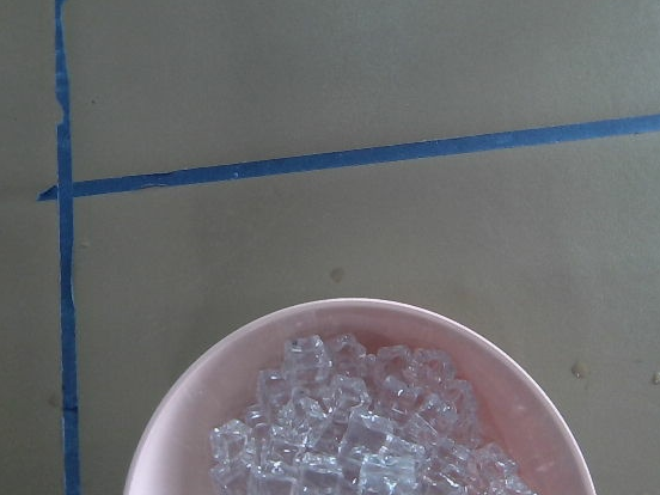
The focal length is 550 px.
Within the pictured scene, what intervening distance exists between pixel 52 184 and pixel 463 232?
10.57 inches

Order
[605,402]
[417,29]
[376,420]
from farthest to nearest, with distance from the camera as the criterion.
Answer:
1. [417,29]
2. [605,402]
3. [376,420]

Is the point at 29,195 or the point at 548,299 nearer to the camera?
the point at 548,299

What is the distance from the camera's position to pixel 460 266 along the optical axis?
33.5cm

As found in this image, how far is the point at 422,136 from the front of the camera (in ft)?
1.133

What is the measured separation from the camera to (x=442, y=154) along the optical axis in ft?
1.125

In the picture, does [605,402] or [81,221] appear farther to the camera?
[81,221]

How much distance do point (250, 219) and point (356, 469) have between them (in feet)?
0.531

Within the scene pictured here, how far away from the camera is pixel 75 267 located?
36.1 centimetres

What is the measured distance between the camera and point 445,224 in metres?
0.338

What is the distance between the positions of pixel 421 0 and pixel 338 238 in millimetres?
163

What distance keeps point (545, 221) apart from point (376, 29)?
0.534 ft

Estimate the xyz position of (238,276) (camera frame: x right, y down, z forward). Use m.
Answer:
(-0.057, 0.018, 0.349)

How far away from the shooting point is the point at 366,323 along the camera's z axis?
0.875ft

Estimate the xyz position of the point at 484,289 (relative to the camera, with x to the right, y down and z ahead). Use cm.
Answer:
(9.3, 2.6, 33.1)

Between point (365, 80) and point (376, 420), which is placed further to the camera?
point (365, 80)

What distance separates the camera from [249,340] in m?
0.254

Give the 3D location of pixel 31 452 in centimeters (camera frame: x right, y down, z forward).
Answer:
(-18.7, 12.8, 35.1)

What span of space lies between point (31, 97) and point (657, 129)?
15.89 inches

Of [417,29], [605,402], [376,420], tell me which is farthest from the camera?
[417,29]

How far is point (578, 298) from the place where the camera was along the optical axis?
325 mm

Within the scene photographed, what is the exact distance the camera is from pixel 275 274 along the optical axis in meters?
0.346

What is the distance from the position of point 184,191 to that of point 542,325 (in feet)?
0.777
